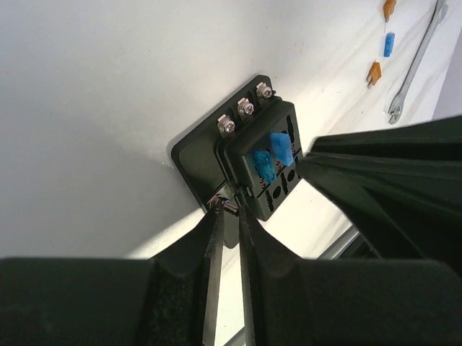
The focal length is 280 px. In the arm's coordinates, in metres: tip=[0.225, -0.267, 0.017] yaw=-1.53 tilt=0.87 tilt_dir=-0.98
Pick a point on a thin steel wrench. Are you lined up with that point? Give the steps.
Thin steel wrench: pixel (416, 58)
Going straight down, the gripper lands at: (214, 205)
Offset right in the image ~ 0.339 m
Offset up in the image ~ 0.056 m
Image right, in the arm's axes = (cos(yaw), sin(yaw)) = (cos(-1.53), sin(-1.53)) = (0.041, -0.999)
Image up, in the arm's axes = (-sin(yaw), cos(yaw)) = (0.999, 0.041)
Move = offset right * image right + offset up * image up = 0.339 * (0.041, -0.999) + 0.056 * (0.999, 0.041) = (0.070, -0.336) m
Goal = tip + move = (0.225, -0.267) + (0.070, -0.336) = (0.295, -0.603) m
Distance to move = sqrt(0.070**2 + (-0.336)**2) = 0.343 m
Lined up (within 0.02 m)? 0.343 >= 0.02, so no
